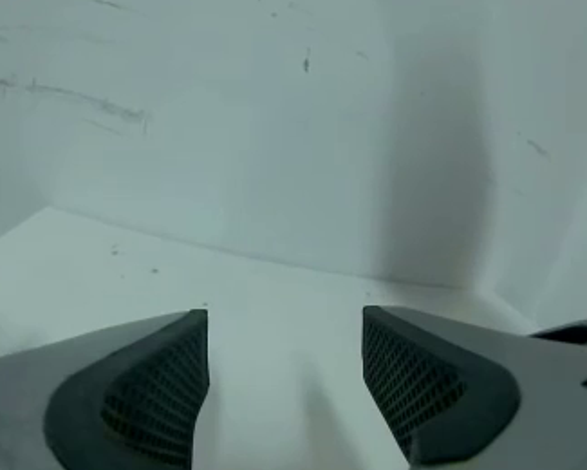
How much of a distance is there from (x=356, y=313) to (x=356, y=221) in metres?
0.120

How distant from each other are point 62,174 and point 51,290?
0.156 meters

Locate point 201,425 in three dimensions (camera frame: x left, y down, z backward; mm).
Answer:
(55, 121, -154)

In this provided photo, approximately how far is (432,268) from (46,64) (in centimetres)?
61.3

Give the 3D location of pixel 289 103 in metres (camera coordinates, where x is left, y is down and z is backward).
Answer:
(0.003, -0.147, -0.283)

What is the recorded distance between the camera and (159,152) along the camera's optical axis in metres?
0.273

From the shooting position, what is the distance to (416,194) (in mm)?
371

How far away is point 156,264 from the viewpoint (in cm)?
27.1

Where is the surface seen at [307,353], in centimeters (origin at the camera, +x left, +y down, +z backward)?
(-1.3, 10.7, -24.3)

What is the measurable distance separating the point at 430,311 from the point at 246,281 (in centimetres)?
26.6

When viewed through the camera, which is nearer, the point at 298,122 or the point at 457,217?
the point at 298,122

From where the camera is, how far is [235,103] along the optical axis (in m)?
0.270

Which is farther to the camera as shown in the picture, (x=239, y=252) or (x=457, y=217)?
(x=457, y=217)

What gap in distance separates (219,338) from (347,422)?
0.388 feet

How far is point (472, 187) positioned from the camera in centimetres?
39.3

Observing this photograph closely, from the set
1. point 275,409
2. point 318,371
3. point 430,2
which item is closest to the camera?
point 275,409

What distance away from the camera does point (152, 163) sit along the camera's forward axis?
0.277m

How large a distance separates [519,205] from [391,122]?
34.3 cm

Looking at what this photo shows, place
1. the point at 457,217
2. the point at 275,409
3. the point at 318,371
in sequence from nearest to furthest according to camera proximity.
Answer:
the point at 275,409 → the point at 318,371 → the point at 457,217

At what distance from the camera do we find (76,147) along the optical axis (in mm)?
247

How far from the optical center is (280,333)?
0.836ft

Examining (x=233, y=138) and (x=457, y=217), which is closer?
(x=233, y=138)

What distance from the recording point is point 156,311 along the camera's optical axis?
0.218 meters
